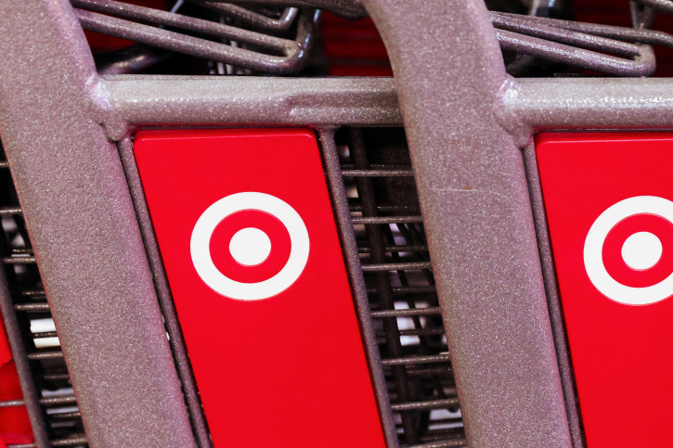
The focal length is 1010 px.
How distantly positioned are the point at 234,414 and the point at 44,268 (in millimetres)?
213

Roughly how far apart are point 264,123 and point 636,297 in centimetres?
35

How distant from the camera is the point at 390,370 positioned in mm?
1072

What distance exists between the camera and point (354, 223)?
89 centimetres

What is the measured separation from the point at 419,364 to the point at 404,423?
0.20ft

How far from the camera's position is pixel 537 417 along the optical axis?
87 cm

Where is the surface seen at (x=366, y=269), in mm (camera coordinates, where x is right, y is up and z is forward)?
(27, -40, 893)

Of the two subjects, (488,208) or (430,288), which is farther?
(430,288)

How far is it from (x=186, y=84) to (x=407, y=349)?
0.43 m

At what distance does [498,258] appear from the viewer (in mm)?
828

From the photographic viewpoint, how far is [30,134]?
865mm

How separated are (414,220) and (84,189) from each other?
0.28 metres

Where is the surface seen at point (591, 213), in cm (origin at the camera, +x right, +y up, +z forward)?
(21, 1, 83)

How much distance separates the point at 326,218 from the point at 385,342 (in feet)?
1.09

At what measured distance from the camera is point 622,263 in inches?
33.3

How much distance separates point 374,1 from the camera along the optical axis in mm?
773

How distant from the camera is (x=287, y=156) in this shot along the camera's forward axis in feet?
2.83

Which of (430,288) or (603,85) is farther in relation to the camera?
(430,288)

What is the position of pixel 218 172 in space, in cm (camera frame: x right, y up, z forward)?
(-10, 4, 88)

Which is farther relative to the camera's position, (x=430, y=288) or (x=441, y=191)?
(x=430, y=288)

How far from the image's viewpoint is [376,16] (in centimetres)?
78
